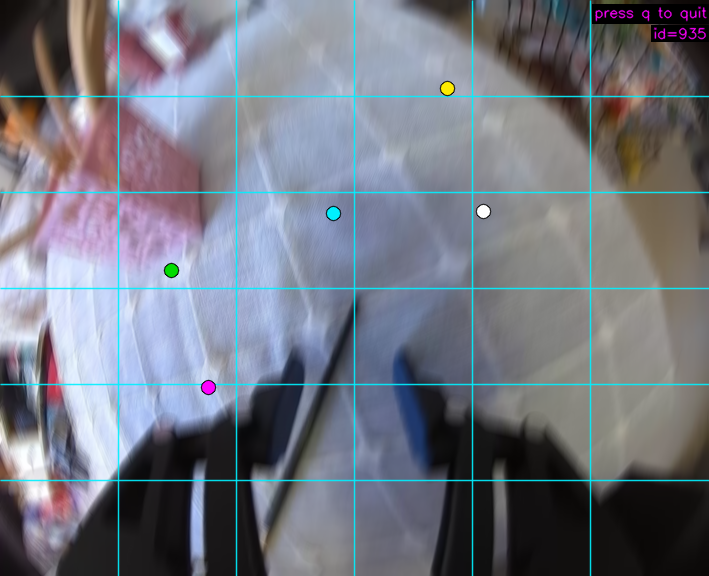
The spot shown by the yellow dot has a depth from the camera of 13.7 centimeters.
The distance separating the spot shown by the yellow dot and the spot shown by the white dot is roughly 9.6 centimeters.
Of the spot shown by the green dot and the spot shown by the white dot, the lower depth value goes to the spot shown by the white dot.
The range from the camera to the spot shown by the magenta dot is 14.3 centimeters.
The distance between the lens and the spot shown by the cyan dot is 14.1 centimeters.
